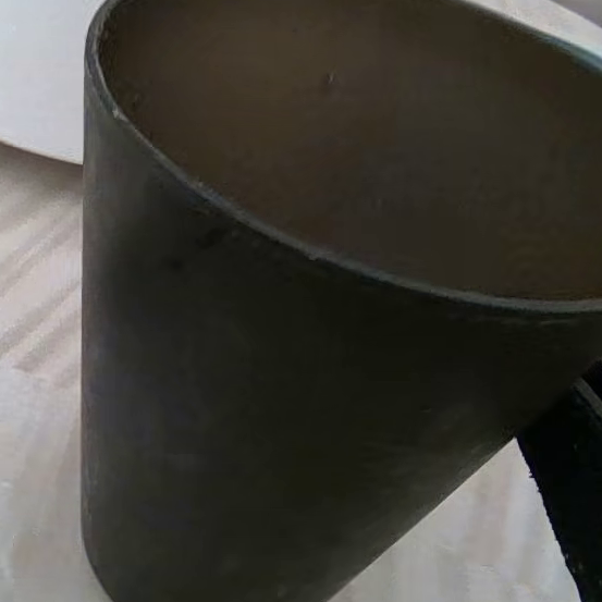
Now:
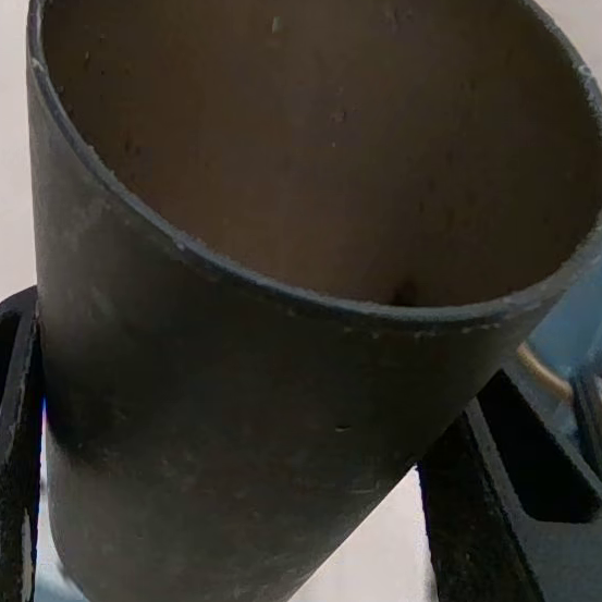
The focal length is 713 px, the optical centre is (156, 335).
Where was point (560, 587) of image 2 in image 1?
on the gripper
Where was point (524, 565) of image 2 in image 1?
on the gripper
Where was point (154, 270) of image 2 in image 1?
on the gripper
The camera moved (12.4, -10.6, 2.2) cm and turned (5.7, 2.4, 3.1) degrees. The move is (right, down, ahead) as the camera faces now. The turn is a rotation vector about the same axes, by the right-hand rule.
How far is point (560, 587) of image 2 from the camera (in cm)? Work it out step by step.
Same point in image 1: it moves with the camera, so can't triangulate
Estimated depth ≈ 9.7 cm
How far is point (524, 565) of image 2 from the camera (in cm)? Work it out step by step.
Same point in image 1: it moves with the camera, so can't triangulate
Estimated depth ≈ 10.2 cm
